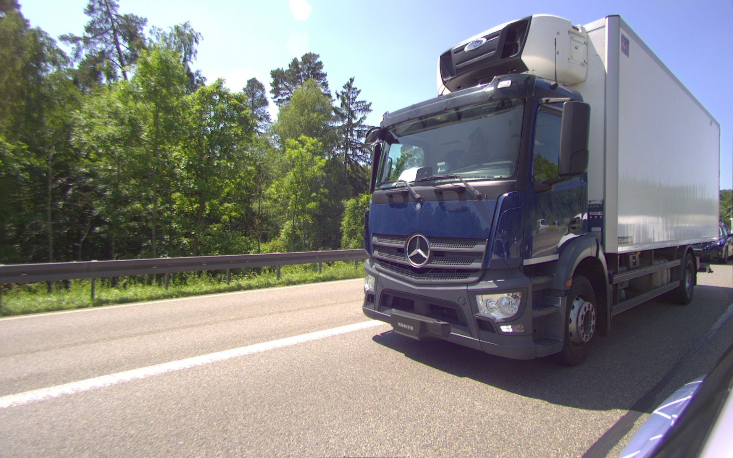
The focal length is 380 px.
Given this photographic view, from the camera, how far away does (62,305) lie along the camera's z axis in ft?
21.8

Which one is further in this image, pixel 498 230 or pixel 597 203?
pixel 597 203

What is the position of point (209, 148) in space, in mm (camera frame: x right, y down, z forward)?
(-7309, -3528, 18189)

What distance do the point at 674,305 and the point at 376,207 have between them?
20.7ft

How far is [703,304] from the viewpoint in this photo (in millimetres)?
7223

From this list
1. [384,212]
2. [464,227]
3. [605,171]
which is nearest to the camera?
[464,227]

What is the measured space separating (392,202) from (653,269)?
383cm

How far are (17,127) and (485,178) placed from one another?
2395 cm

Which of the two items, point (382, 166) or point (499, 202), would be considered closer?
point (499, 202)

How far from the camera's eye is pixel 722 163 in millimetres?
9076

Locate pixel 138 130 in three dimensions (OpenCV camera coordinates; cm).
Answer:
(-941, -381, 1601)

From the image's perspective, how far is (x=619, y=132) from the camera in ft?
15.0

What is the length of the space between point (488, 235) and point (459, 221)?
0.36m

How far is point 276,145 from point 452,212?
32.0m

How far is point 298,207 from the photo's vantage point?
25.4 m

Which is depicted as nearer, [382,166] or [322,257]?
[382,166]

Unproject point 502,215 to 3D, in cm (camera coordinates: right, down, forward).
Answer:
(132, -9, 355)

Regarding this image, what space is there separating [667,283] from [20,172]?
23.3 m

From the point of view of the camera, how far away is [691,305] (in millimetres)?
7142

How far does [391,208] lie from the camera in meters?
4.66

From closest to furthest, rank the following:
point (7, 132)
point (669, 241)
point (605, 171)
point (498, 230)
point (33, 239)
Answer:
point (498, 230) < point (605, 171) < point (669, 241) < point (7, 132) < point (33, 239)

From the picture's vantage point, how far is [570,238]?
3994 millimetres

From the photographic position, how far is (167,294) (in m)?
7.74
